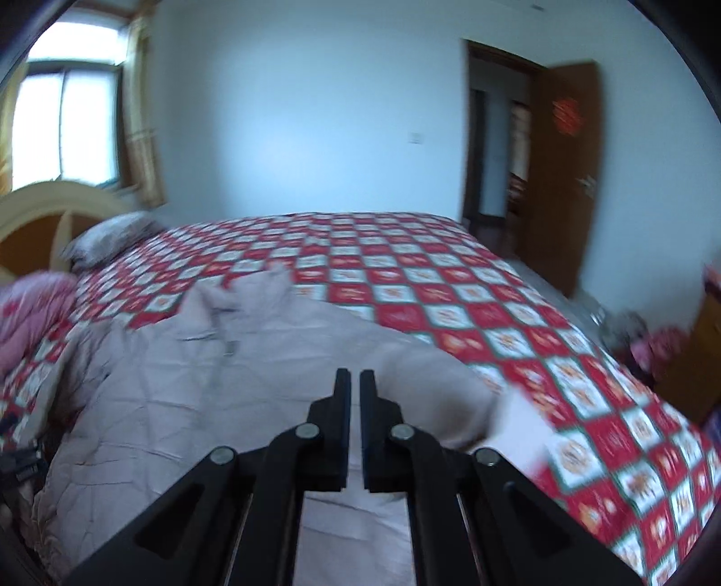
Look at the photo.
- i need the depth for the open brown door at column 563, row 171
In cm, please. Format: JSON
- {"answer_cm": 155.1}
- Which lies at the greater depth: the jacket at column 203, row 382 or pixel column 242, row 175? Format: JSON
- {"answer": "pixel column 242, row 175"}
- For the bunched sleeve at column 432, row 382 and pixel column 303, row 135, which is farther from the camera? Format: JSON
- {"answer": "pixel column 303, row 135"}
- What's the distance between pixel column 303, row 135 and the open brown door at column 563, row 171 (cm)? Format: JSON
- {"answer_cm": 211.2}
- distance camera pixel column 436, row 319
In cm, please. Format: JSON
- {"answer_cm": 50.8}
- Tell me how far into the scene pixel column 504, row 383 sits, measured from the camera. In cm, please. Format: JSON
- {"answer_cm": 35.5}
